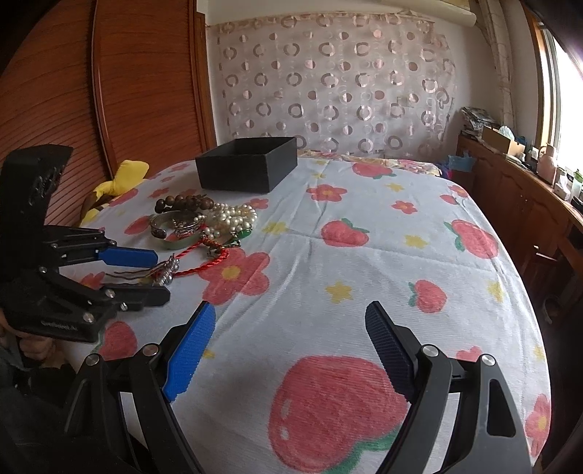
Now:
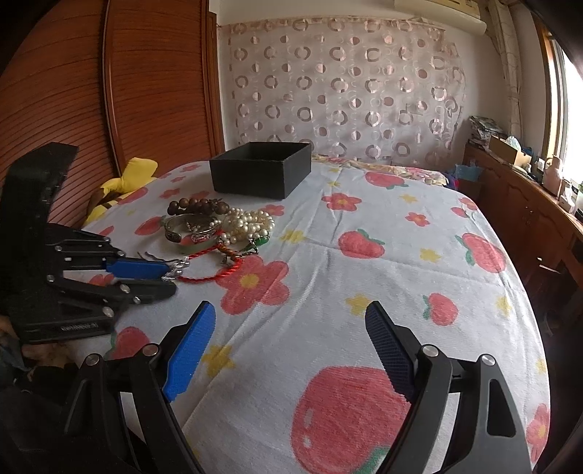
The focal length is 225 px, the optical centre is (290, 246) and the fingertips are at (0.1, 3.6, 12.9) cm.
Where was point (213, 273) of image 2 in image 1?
[196, 266]
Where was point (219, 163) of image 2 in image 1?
[204, 160]
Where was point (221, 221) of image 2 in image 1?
[205, 216]
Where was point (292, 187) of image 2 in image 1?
[277, 181]
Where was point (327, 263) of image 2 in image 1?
[308, 253]
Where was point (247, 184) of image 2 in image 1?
[232, 179]
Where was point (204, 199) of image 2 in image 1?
[189, 196]
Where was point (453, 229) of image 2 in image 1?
[441, 215]
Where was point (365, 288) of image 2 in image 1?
[346, 276]
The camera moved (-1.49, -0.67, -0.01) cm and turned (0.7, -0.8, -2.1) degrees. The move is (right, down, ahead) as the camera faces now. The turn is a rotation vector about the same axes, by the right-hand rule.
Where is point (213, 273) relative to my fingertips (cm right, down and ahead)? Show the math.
Same point in image 1: (196, 266)
Lens distortion: too large to triangulate
Depth ≈ 19.9 cm
Right of the camera ≈ -7.1 cm
Down from the camera ≈ 2.5 cm
Offset = (right, down, depth) - fingertips = (-7.1, 2.5, 19.9) - (0.1, 3.6, 12.9) = (-7.2, -1.1, 7.0) cm
Between the fingers? no
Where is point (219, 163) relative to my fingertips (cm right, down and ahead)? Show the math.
Same point in image 1: (204, 160)
Lens distortion: too large to triangulate
Depth ≈ 30.7 cm
Right of the camera ≈ -10.5 cm
Down from the camera ≈ -12.3 cm
Offset = (right, down, depth) - fingertips = (-10.5, -12.3, 30.7) - (0.1, 3.6, 12.9) = (-10.6, -15.9, 17.8) cm
Between the fingers? no
